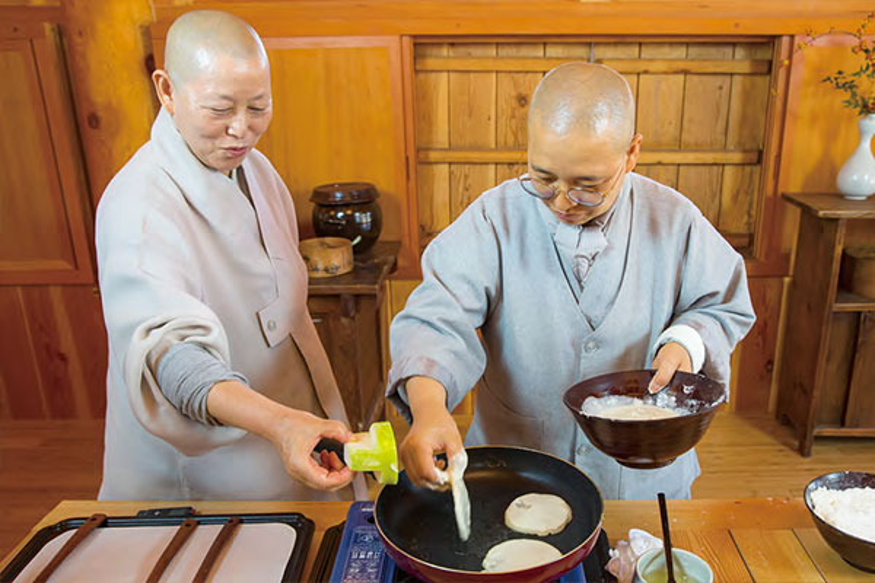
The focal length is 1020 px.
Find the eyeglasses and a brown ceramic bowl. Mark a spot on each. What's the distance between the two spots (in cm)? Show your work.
Eyeglasses: at (570, 193), depth ≈ 172.7 cm
Brown ceramic bowl: at (648, 432), depth ≈ 155.0 cm
Gap across the image ≈ 39.2 cm
Depth gap = 172.7 − 155.0 = 17.7 cm
Distance = √(gap across the image² + depth gap²) = √(39.2² + 17.7²) = 43.0 cm
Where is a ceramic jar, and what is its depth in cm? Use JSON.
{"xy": [347, 213], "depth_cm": 325.0}
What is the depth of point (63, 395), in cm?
376.8
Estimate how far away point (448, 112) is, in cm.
352.5
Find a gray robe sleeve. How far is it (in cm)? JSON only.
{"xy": [448, 311], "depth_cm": 188.0}
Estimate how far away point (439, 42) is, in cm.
341.2
